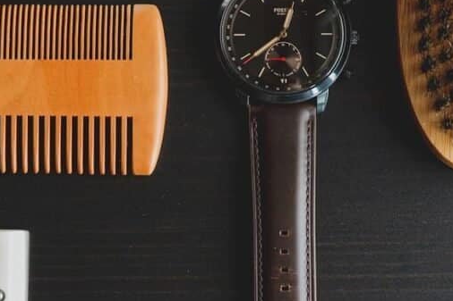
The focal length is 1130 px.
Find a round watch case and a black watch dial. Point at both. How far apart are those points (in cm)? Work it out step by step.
Round watch case: at (262, 91), depth ≈ 38.5 cm
Black watch dial: at (282, 34), depth ≈ 38.8 cm
Difference across the image ≈ 2.1 cm
Depth difference = 38.8 - 38.5 = 0.3 cm
Straight-line distance = √(difference across the image² + depth difference²) = √(2.1² + 0.3²) = 2.1 cm
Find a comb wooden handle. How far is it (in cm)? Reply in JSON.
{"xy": [20, 87], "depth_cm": 38.4}
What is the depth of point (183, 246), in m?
0.391
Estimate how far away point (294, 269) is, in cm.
38.3
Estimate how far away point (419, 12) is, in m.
0.388
